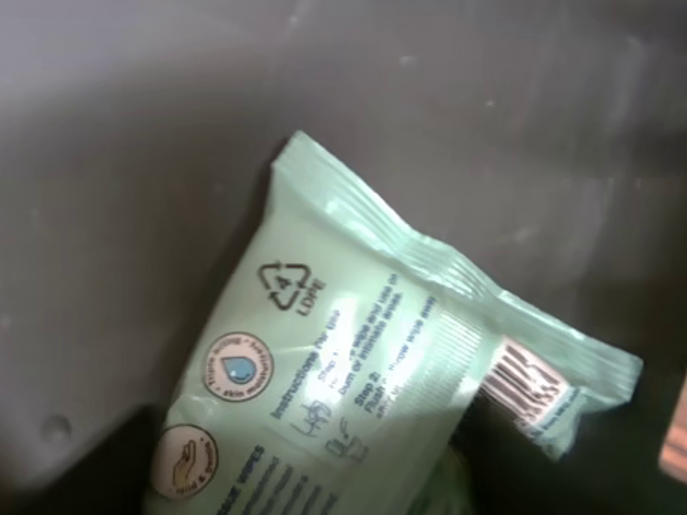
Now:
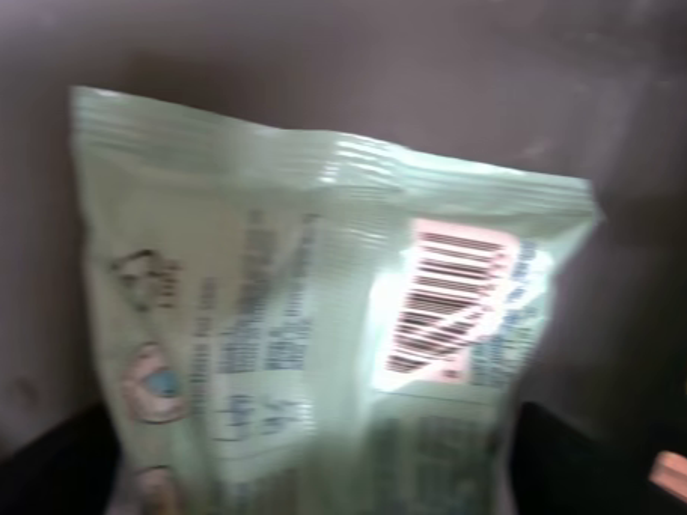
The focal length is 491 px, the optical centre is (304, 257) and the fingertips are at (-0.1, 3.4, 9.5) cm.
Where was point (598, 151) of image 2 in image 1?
[578, 238]
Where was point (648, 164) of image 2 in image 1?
[627, 252]
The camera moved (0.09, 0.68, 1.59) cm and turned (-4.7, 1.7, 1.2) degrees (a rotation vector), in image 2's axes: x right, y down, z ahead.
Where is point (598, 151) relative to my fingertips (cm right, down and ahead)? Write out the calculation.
Match in image 1: (578, 238)
Lens distortion: small
With the camera's turn undone = (578, 238) rotated by (4.7, -1.7, -1.2) degrees = (560, 193)
Disparity in y = 193 - 151 = 42 px
Pixels from centre = 193 - 257 = -64 px
Depth = (focal length * move down - pixels from centre * move ahead) / disparity = (491 * 0.68 - (-64) * 1.59) / 42 = (333.88 - (-101.76)) / 42 = 435.64 / 42 = 10.4 cm
Right of the camera = (x - centre x) * depth / focal length = (598 - 304) * 10.4 / 491 = 6.2 cm
Down from the camera = (y - centre y) * depth / focal length = (151 - 257) * 10.4 / 491 = -2.2 cm
Offset = (right, down, depth) - fingertips = (6.2, -2.2, 10.4) - (-0.1, 3.4, 9.5) = (6.3, -5.6, 0.9) cm
Between the fingers? no
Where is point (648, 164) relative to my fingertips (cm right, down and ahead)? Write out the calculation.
Match in image 1: (627, 252)
Lens distortion: small
With the camera's turn undone = (627, 252) rotated by (4.7, -1.7, -1.2) degrees = (607, 206)
Disparity in y = 206 - 164 = 42 px
Pixels from centre = 206 - 257 = -51 px
Depth = (focal length * move down - pixels from centre * move ahead) / disparity = (491 * 0.68 - (-51) * 1.59) / 42 = (333.88 - (-81.09)) / 42 = 414.97 / 42 = 9.9 cm
Right of the camera = (x - centre x) * depth / focal length = (648 - 304) * 9.9 / 491 = 6.9 cm
Down from the camera = (y - centre y) * depth / focal length = (164 - 257) * 9.9 / 491 = -1.9 cm
Offset = (right, down, depth) - fingertips = (6.9, -1.9, 9.9) - (-0.1, 3.4, 9.5) = (7.0, -5.3, 0.4) cm
Between the fingers? no
